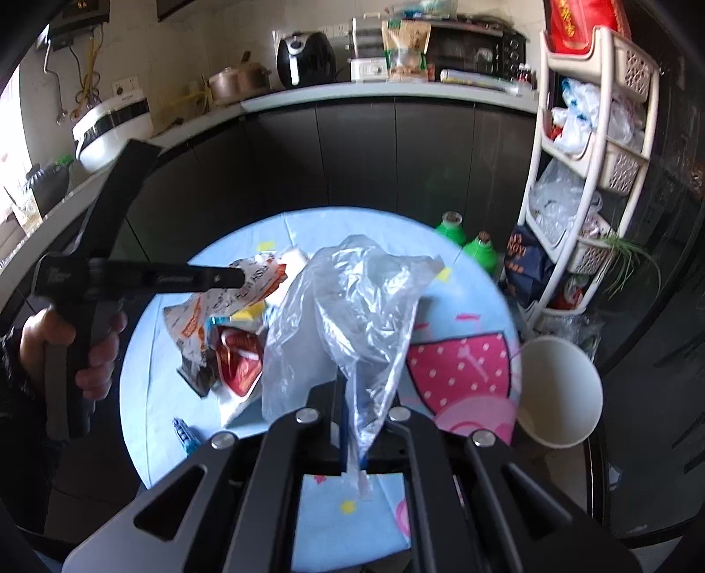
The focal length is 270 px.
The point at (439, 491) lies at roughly 4.8 cm from the camera.
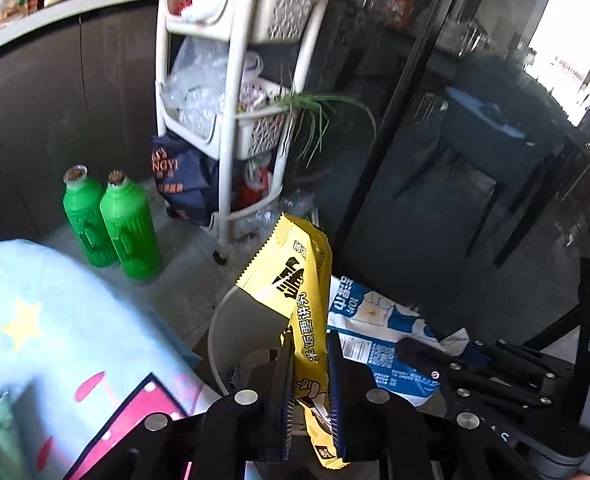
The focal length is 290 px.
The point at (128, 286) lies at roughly 79.5 cm from the camera.
